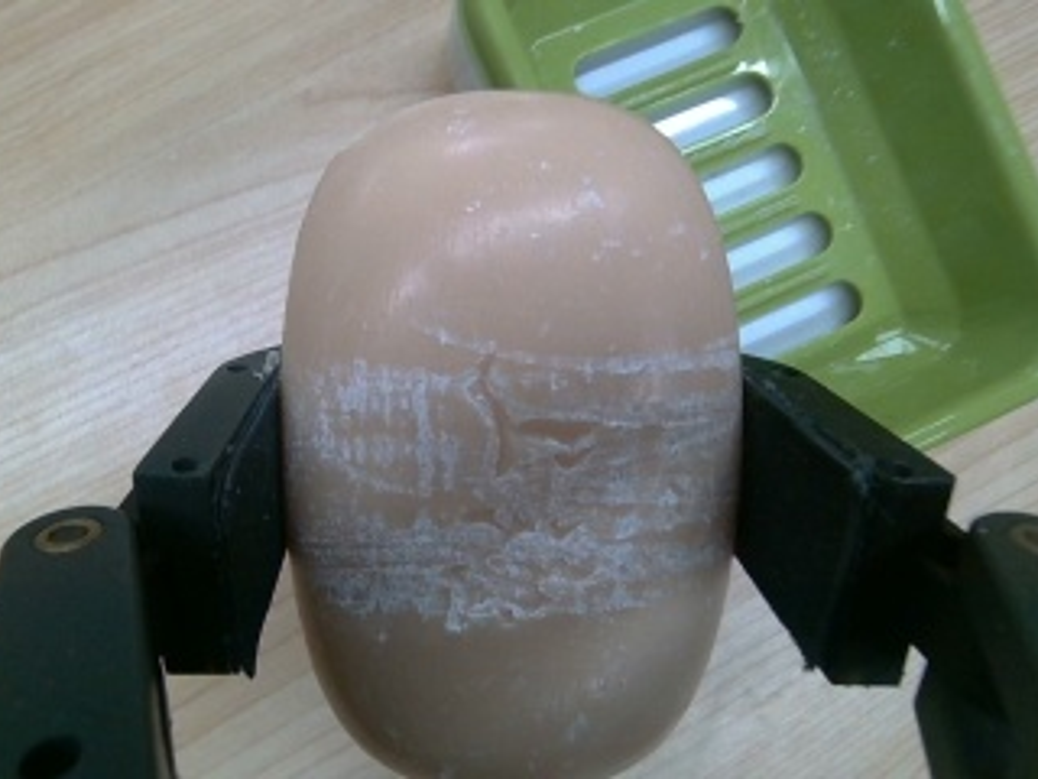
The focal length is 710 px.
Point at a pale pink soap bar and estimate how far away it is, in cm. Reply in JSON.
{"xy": [514, 381], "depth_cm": 6.6}
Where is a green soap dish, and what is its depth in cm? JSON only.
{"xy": [825, 102], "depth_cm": 15.5}
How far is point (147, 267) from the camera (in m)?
0.157
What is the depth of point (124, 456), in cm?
15.6
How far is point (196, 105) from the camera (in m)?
0.159
